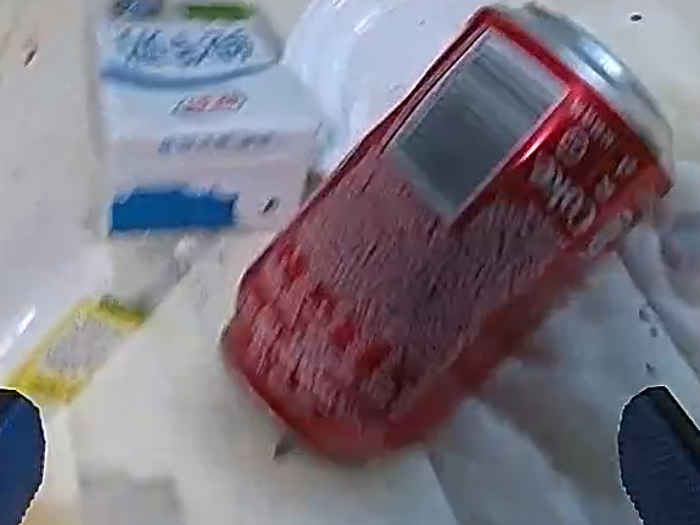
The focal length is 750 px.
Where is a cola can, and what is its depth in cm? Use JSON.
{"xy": [513, 167], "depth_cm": 14.9}
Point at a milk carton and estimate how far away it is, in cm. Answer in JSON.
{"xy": [208, 128], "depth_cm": 21.7}
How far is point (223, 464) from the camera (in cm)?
23.8
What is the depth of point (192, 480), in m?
0.24
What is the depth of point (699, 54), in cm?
19.6
